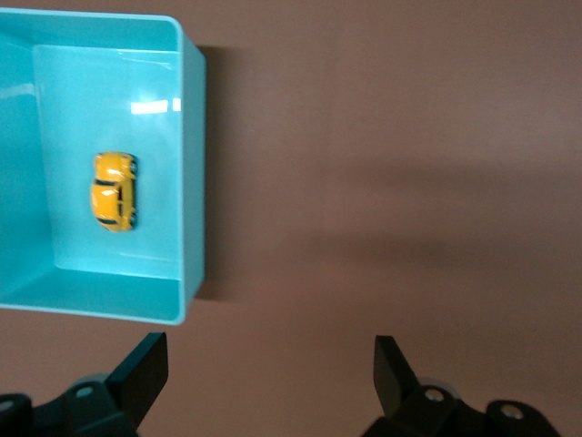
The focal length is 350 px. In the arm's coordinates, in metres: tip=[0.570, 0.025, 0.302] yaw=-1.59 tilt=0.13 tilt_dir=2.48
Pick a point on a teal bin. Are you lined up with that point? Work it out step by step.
Teal bin: pixel (94, 84)
Going straight down, the gripper lands at: (304, 225)
Offset right in the picture ~ -0.264 m
Offset up in the picture ~ 0.185 m
Picture right, in the arm's axes = (cos(yaw), sin(yaw)) = (cos(-1.59), sin(-1.59)) = (-0.019, -1.000)
Picture up, in the arm's axes = (-sin(yaw), cos(yaw)) = (1.000, -0.019)
Move = offset right * picture right + offset up * picture up = -0.264 * (-0.019, -1.000) + 0.185 * (1.000, -0.019) = (0.190, 0.260) m
Target = tip + move = (0.570, 0.025) + (0.190, 0.260) = (0.760, 0.285) m
Length of the move = sqrt(0.190**2 + 0.260**2) = 0.322 m
Lined up (within 0.02 m)? 0.322 >= 0.02, so no
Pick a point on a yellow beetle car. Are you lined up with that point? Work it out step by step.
Yellow beetle car: pixel (115, 167)
Going straight down, the gripper lands at: (304, 225)
Offset right in the picture ~ -0.239 m
Offset up in the picture ~ 0.079 m
Picture right, in the arm's axes = (cos(yaw), sin(yaw)) = (cos(-1.59), sin(-1.59)) = (-0.019, -1.000)
Picture up, in the arm's axes = (-sin(yaw), cos(yaw)) = (1.000, -0.019)
Move = offset right * picture right + offset up * picture up = -0.239 * (-0.019, -1.000) + 0.079 * (1.000, -0.019) = (0.084, 0.237) m
Target = tip + move = (0.570, 0.025) + (0.084, 0.237) = (0.654, 0.262) m
Length of the move = sqrt(0.084**2 + 0.237**2) = 0.251 m
Lined up (within 0.02 m)? 0.251 >= 0.02, so no
